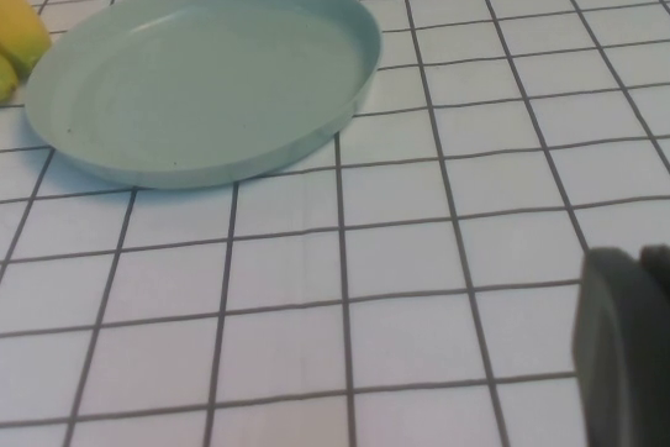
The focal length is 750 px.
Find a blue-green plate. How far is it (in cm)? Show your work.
Position in the image: (207, 75)
Edges: (27, 112), (381, 53)
Span in the image = sqrt((381 - 27)**2 + (112 - 53)**2) = 359 px
Real span ~ 19.4 cm
Depth = focal length * real span / span in the image = 750 * 19.4 / 359 = 40.5 cm
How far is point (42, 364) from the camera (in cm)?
29.6
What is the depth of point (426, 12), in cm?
49.1
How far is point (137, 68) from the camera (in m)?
0.455
